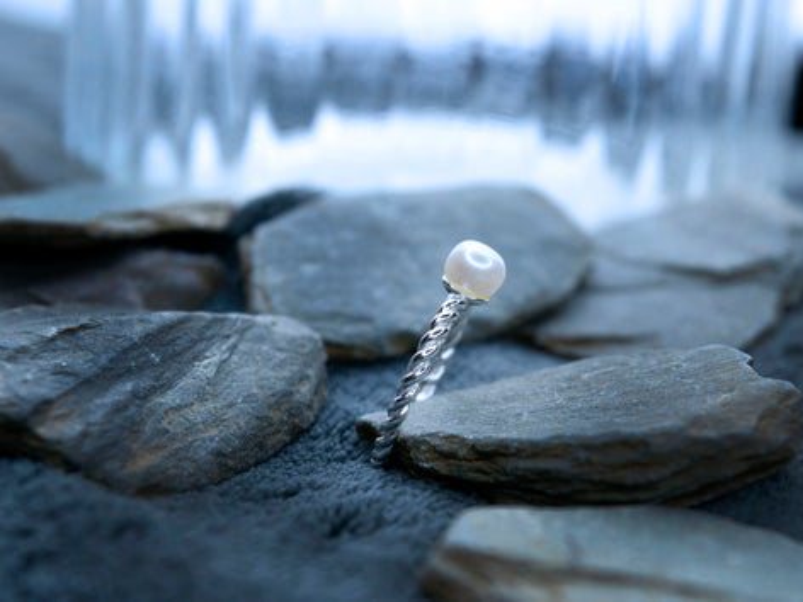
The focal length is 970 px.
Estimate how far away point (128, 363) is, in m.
0.111
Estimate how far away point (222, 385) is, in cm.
11.4
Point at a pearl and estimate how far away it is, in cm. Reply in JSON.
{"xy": [475, 269], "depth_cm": 11.0}
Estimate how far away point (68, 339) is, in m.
0.111
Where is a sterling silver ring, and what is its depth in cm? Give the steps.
Position in the image: (443, 334)
Edge pixels: (375, 463), (487, 245)
Span in pixels = sqrt((487 - 375)^2 + (463 - 245)^2) = 245 px
True span: about 2.8 cm
Depth = focal length * true span / span in pixels = 970 * 2.8 / 245 = 11.1 cm
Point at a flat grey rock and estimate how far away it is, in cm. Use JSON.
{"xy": [609, 431], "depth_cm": 10.0}
